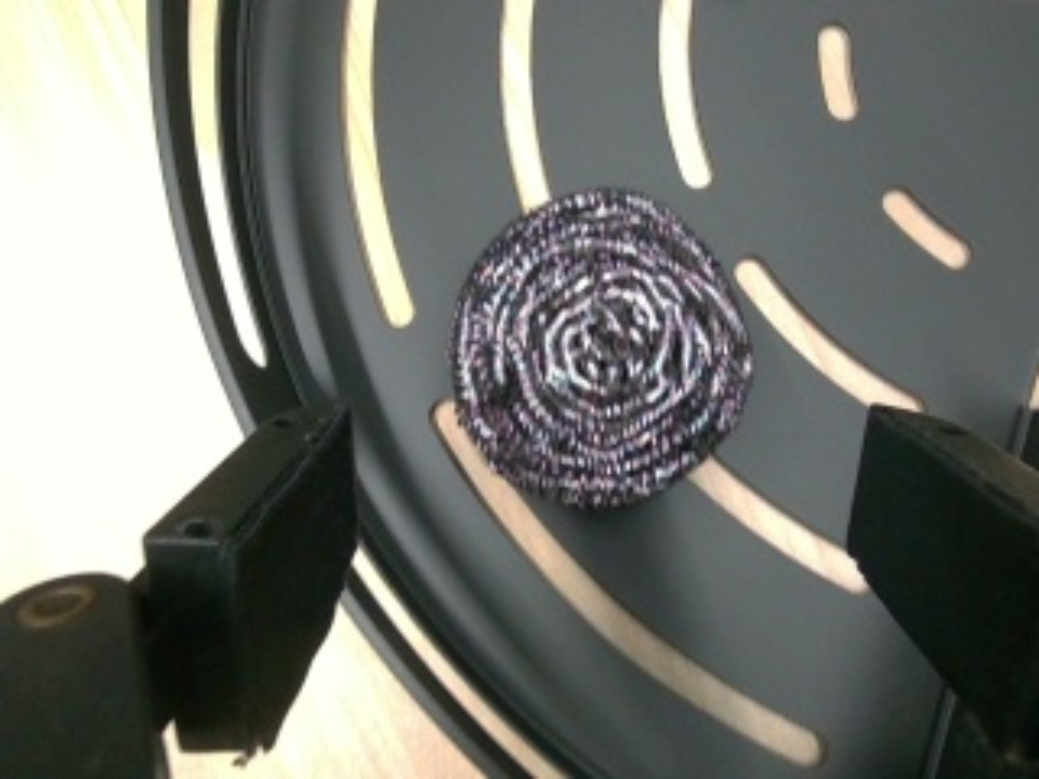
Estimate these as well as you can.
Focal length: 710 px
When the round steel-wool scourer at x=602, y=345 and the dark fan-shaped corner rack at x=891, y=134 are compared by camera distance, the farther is the dark fan-shaped corner rack.
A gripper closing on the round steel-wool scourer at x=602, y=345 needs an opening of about 57mm.
